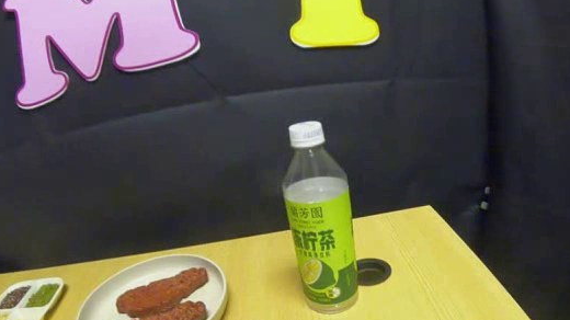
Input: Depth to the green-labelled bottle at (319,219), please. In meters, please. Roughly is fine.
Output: 0.31
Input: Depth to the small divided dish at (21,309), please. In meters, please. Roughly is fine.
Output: 0.39
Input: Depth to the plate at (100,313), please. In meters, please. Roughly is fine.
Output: 0.38
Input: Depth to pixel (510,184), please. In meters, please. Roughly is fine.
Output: 0.66
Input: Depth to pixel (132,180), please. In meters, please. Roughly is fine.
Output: 0.60
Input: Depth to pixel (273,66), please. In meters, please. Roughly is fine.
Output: 0.60
